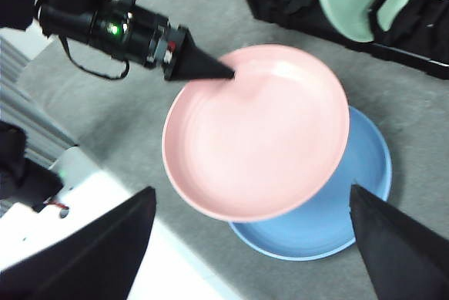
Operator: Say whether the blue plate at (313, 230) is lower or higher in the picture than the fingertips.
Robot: Lower
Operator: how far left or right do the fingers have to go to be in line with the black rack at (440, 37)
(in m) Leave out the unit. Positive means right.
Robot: 0.230
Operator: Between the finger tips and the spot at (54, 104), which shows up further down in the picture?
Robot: The finger tips
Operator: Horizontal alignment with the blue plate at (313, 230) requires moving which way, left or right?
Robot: right
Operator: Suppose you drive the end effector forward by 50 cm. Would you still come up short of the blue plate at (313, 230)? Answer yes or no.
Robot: No
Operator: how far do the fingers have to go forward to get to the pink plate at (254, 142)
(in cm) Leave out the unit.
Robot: 23.1
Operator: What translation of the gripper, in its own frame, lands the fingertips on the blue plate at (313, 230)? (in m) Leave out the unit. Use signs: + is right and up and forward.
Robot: (0.066, -0.183, 0.201)
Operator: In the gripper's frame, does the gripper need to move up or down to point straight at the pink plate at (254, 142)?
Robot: down
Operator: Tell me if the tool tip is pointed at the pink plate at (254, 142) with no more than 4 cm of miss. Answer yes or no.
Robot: No
